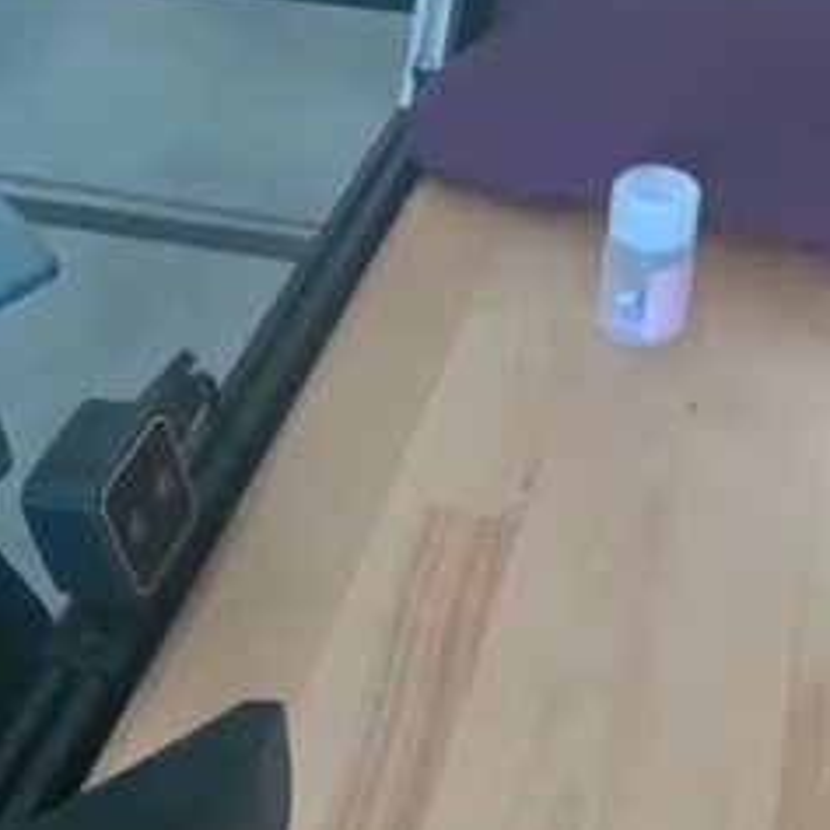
Determine the length of the white-capped vial located at (649, 250). Answer in cm. Digits only.
6.5
Please work out how wide the white-capped vial located at (649, 250) is. Answer in cm. Digits only.
3.3
distance from camera to the white-capped vial located at (649, 250)? Answer in cm. Digits only.
41.1
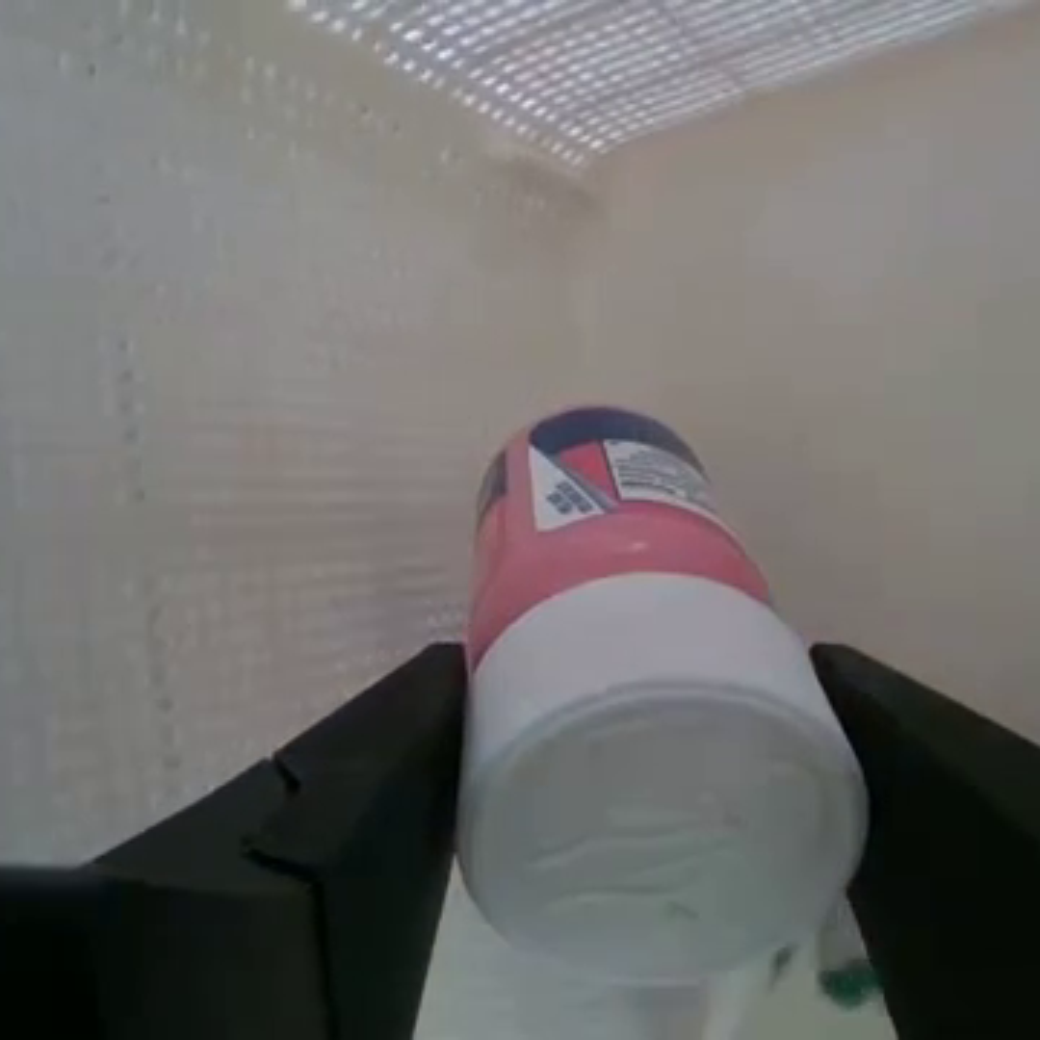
Determine the length of the pink-labelled bottle located at (622, 651). Answer in cm. Digits only.
6.5
Please work out how wide the pink-labelled bottle located at (622, 651) is. Answer in cm. Digits only.
3.4
distance from camera to the pink-labelled bottle located at (622, 651)? Answer in cm. Digits only.
8.4
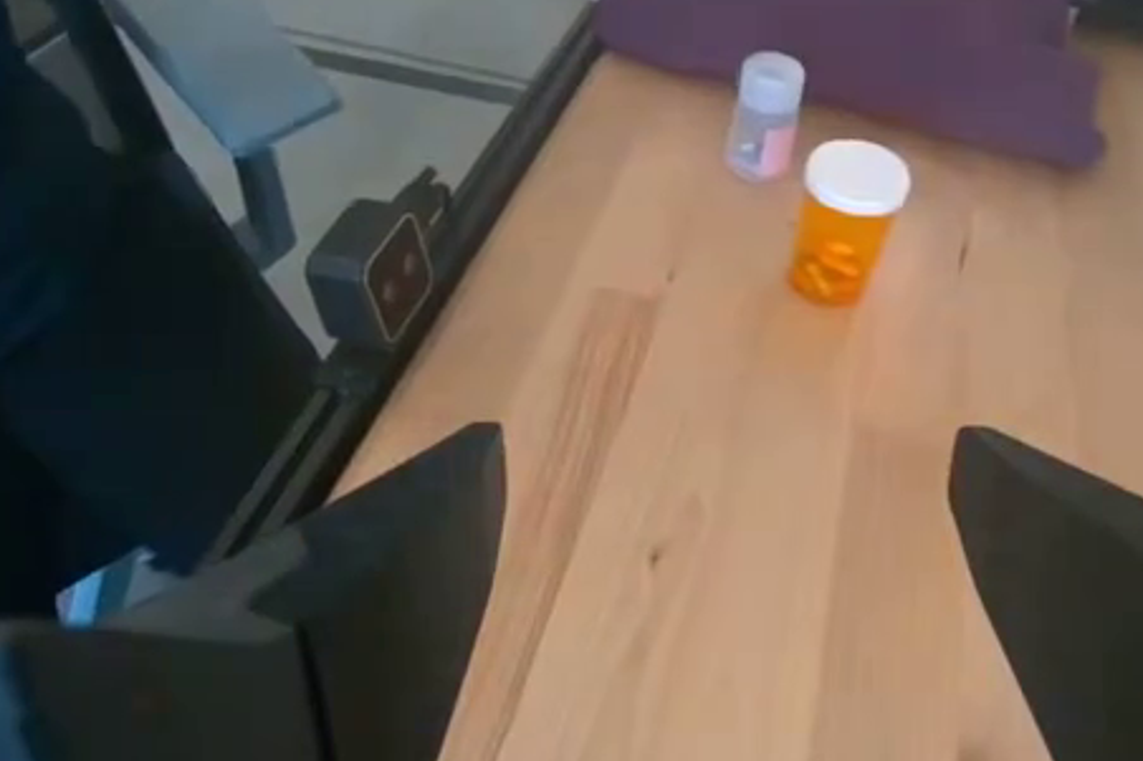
Determine the length of the bottle located at (843, 218). Answer in cm. Digits only.
7.7
Please work out how wide the vial located at (764, 117) is. Answer in cm. Digits only.
3.3
distance from camera to the bottle located at (843, 218)? Answer in cm. Digits only.
34.8
